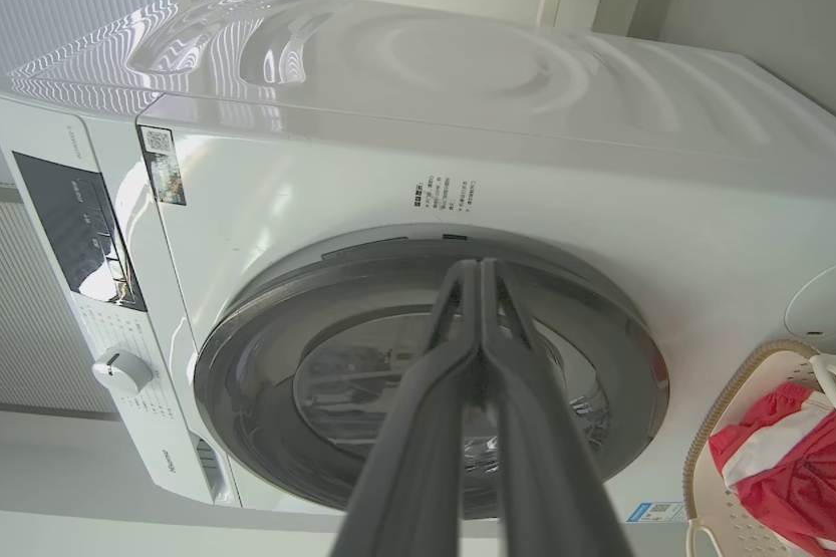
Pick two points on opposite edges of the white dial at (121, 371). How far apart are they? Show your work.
Physical size: about 5.2 cm
Opposite edges: (104, 354), (140, 389)
Apparent size = sqrt((140 - 104)^2 + (389 - 354)^2) = 50 px
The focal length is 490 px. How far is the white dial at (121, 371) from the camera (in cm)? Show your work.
Depth = focal length * physical size / apparent size = 490 * 5.2 / 50 = 51.0 cm
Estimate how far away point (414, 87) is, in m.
0.477
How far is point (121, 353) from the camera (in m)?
0.515
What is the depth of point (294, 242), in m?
0.424
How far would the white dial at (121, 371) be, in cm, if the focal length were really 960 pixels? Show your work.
Depth = focal length * physical size / apparent size = 960 * 5.2 / 50 = 99.8 cm
